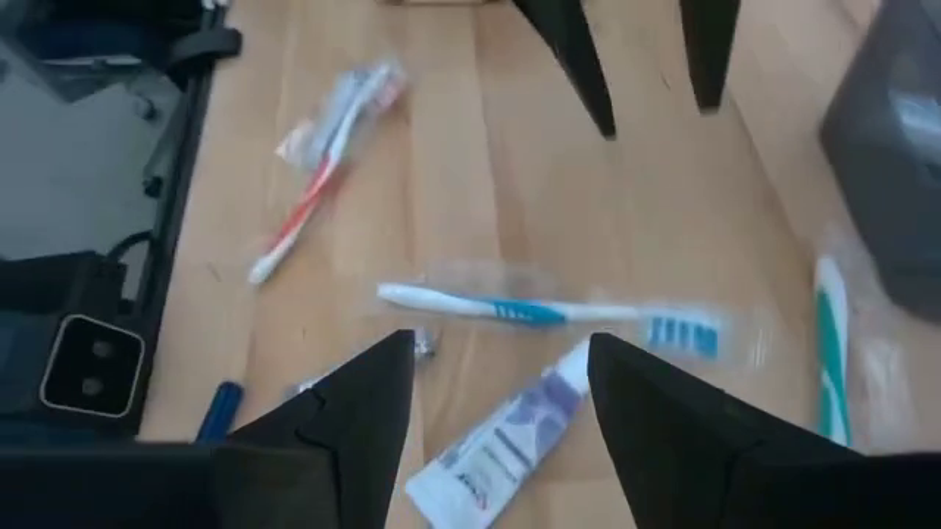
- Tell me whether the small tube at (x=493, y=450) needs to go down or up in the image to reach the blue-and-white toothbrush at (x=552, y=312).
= up
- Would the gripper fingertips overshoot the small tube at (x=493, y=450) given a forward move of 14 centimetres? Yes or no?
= Yes.
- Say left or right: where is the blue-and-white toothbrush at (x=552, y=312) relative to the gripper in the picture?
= right
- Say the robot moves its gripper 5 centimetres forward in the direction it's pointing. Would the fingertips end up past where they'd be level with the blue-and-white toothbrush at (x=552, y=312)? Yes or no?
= No.
